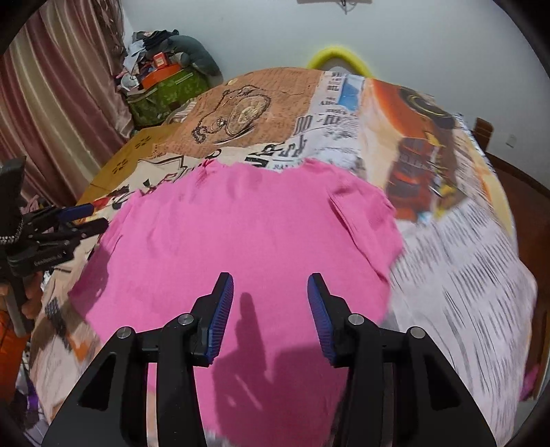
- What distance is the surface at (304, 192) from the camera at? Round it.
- Close to 19 centimetres.
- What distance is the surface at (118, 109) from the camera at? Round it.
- Close to 122 centimetres.
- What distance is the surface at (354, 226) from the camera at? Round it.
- Close to 16 centimetres.
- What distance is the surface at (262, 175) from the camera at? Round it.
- Close to 22 centimetres.
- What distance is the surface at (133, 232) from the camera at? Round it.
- Close to 23 centimetres.
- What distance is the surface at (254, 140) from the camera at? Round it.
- Close to 37 centimetres.
